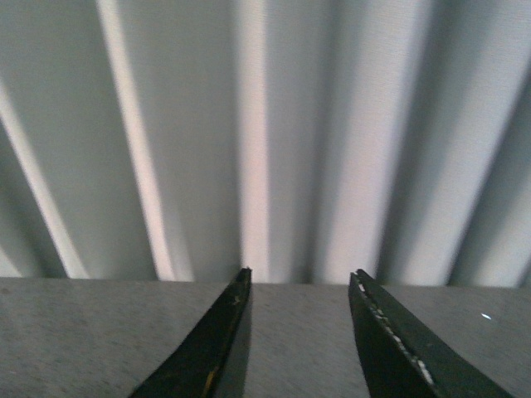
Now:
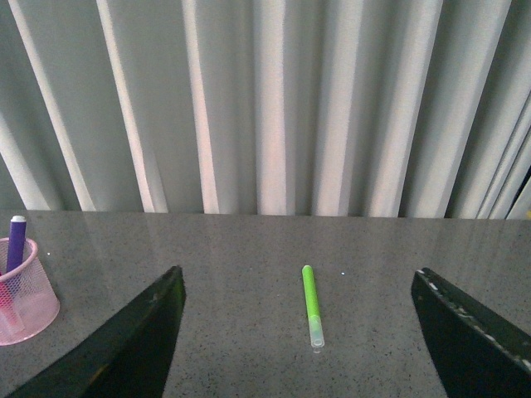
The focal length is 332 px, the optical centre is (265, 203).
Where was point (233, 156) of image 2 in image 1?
[292, 208]
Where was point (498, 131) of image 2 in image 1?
out of view
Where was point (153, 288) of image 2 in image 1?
on the gripper
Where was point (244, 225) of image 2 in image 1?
[307, 307]
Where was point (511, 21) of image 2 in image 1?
out of view
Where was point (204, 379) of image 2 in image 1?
out of view
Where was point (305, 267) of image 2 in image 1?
out of view
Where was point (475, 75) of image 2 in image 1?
out of view
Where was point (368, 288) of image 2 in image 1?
out of view
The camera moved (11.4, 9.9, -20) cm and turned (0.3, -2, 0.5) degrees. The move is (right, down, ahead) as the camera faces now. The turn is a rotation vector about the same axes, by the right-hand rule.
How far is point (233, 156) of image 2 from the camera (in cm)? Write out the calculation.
Match in image 1: (292, 208)
Lens distortion: small
Without the rotation = (292, 208) rotated by (-0.3, 2, -0.5) degrees = (304, 209)
Parallax in x = 304 - 233 = 71 px
Pixels from centre = 304 - 265 = 39 px
Depth = (focal length · move right - pixels from centre · move ahead) / parallax = (332 · 11.4 - 39 · (-20)) / 71 = (3784.8 - (-780)) / 71 = 4564.8 / 71 = 64.3 cm
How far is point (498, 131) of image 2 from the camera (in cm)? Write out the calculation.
Match in image 1: out of view, so can't triangulate
Estimated depth ≈ 55.1 cm
